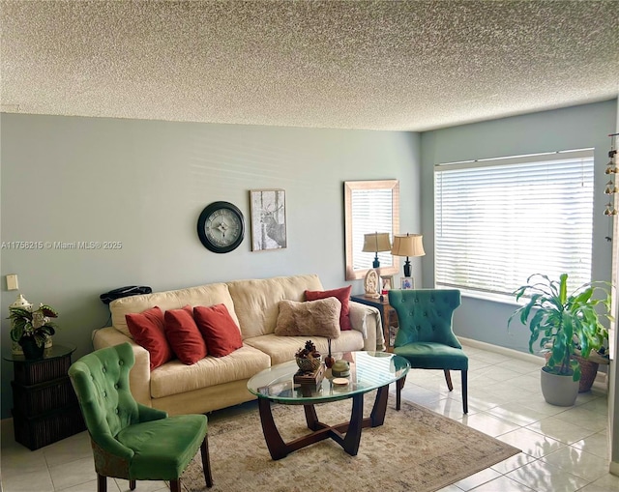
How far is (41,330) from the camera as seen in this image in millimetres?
3812

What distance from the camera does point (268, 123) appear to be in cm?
504

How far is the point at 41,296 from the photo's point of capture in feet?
13.6

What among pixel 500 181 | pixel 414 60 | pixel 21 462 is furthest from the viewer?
pixel 500 181

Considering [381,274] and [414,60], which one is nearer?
[414,60]

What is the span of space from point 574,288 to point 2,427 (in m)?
4.96

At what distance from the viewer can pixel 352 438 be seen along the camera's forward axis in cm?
342

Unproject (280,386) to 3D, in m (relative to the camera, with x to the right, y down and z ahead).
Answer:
(-0.19, 0.91, 3.39)

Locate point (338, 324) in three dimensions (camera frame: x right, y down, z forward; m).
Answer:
(0.26, 0.71, 4.77)

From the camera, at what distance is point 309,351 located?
350 cm

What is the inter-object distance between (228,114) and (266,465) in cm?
280

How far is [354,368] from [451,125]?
10.7 ft

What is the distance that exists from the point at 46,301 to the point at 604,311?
4.70m

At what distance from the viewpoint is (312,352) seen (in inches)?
138

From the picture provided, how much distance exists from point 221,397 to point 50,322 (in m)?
1.45

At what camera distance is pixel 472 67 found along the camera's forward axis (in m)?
3.12

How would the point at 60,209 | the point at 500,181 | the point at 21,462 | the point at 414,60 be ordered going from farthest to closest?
the point at 500,181
the point at 60,209
the point at 21,462
the point at 414,60

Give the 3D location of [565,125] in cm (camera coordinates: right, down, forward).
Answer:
(234, -111, 478)

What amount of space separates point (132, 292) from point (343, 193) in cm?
250

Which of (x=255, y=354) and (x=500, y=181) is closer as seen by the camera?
(x=255, y=354)

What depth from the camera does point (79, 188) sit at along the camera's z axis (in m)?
4.29

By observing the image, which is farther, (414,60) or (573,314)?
(573,314)

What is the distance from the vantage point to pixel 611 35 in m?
2.58
